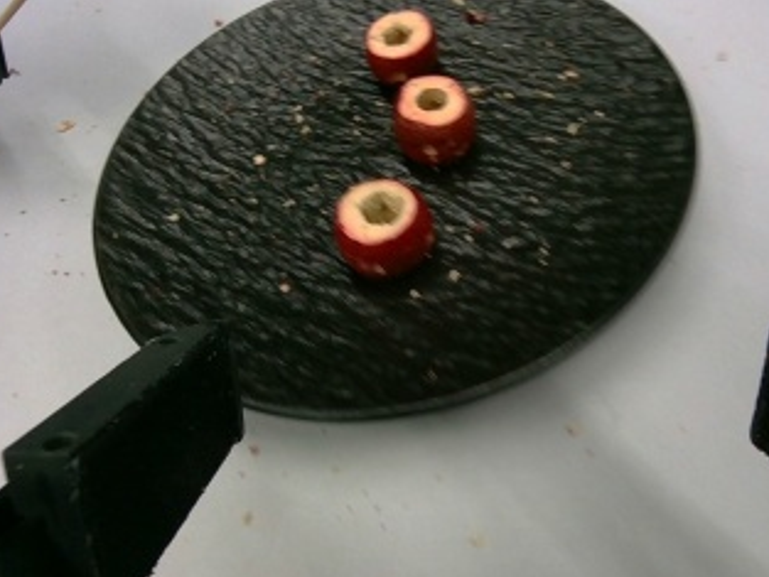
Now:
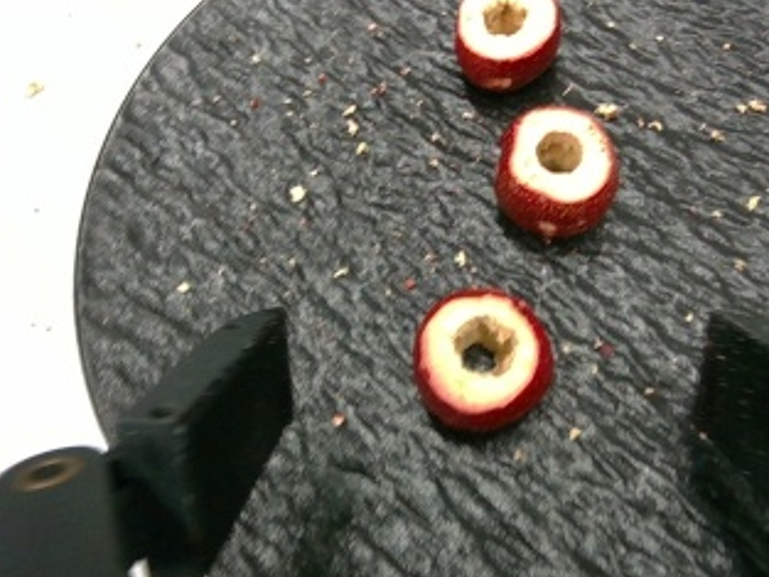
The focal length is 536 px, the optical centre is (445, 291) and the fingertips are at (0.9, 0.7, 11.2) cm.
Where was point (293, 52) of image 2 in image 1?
[258, 77]
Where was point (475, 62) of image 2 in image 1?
[379, 63]
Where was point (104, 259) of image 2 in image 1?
[116, 201]
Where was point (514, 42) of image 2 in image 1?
[404, 47]
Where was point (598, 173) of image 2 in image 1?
[457, 107]
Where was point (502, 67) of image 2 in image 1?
[397, 64]
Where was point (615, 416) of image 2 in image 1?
[486, 263]
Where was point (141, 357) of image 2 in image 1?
[140, 259]
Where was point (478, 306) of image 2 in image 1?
[376, 185]
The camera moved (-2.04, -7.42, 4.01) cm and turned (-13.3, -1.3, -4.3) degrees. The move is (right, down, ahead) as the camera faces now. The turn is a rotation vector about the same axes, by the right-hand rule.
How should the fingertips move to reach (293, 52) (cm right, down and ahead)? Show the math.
Same point in image 1: (258, 77)
Lens distortion: small
Corrected for the turn = (258, 77) rotated by (13.3, 1.3, 4.3) degrees = (271, -98)
Shift in y = -98 − 52 = -150 px
Pixels from centre = -98 − 291 = -389 px
Depth = (focal length × move down − pixels from centre × move ahead) ÷ shift = (536 × (-7.42) − (-389) × 4.01) ÷ (-150) = (-3977.12 − (-1559.89)) ÷ (-150) = -2417.23 ÷ (-150) = 16.1 cm
Right of the camera = (x − centre x) × depth ÷ focal length = (293 − 445) × 16.1 ÷ 536 = -4.6 cm
Down from the camera = (y − centre y) × depth ÷ focal length = (52 − 291) × 16.1 ÷ 536 = -7.2 cm
From the fingertips = (right, down, depth) − fingertips = (-4.6, -7.2, 16.1) − (0.9, 0.7, 11.2) = (-5.5, -7.9, 4.9) cm
Is that point where the fingertips would close? no
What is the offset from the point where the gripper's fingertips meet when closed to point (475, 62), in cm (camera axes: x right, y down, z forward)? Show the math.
Same point in image 1: (379, 63)
Lens distortion: small
Corrected for the turn = (379, 63) rotated by (13.3, 1.3, 4.3) degrees = (408, -107)
Shift in y = -107 − 62 = -169 px
Pixels from centre = -107 − 291 = -398 px
Depth = (focal length × move down − pixels from centre × move ahead) ÷ shift = (536 × (-7.42) − (-398) × 4.01) ÷ (-169) = (-3977.12 − (-1595.98)) ÷ (-169) = -2381.14 ÷ (-169) = 14.1 cm
Right of the camera = (x − centre x) × depth ÷ focal length = (475 − 445) × 14.1 ÷ 536 = 0.8 cm
Down from the camera = (y − centre y) × depth ÷ focal length = (62 − 291) × 14.1 ÷ 536 = -6.0 cm
From the fingertips = (right, down, depth) − fingertips = (0.8, -6.0, 14.1) − (0.9, 0.7, 11.2) = (-0.1, -6.7, 2.9) cm
Is that point where the fingertips would close? no
